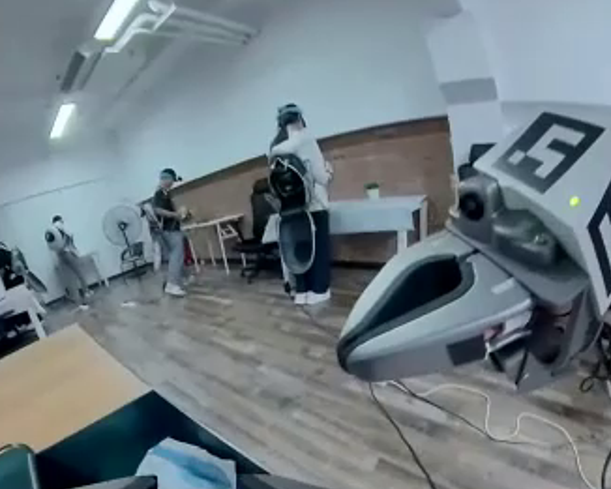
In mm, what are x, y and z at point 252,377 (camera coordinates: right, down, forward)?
(-292, 786, 1556)

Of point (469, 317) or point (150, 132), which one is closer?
point (469, 317)

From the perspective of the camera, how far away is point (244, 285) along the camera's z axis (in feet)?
11.060

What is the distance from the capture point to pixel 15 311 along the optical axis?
4.785ft

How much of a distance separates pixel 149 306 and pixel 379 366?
3.617 metres

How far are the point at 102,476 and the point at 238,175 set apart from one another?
4.129m

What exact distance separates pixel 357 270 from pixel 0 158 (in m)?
6.036

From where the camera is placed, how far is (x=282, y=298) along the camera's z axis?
110.13 inches

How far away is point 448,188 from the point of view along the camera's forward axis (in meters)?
2.808

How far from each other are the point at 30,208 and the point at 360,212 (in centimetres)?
539.0

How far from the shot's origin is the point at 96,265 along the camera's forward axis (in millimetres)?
4553

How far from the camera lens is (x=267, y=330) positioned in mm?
2156

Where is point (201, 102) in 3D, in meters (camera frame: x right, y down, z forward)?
(-1.316, -2.086, 3.902)

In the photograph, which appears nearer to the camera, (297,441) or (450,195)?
(297,441)

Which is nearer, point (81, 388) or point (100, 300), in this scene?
point (81, 388)

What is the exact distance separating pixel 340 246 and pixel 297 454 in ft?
8.895

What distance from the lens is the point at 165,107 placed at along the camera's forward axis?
4.241m

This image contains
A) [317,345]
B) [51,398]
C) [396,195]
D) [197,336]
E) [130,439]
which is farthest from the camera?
[396,195]

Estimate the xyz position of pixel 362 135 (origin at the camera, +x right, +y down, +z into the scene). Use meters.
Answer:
(0.597, -1.104, 3.090)

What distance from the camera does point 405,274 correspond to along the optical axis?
18.4 cm

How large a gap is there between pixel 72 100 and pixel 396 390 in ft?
15.495

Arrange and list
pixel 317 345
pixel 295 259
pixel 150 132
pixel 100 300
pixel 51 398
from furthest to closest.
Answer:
pixel 150 132 → pixel 100 300 → pixel 295 259 → pixel 317 345 → pixel 51 398

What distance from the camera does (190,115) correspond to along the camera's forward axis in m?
4.065
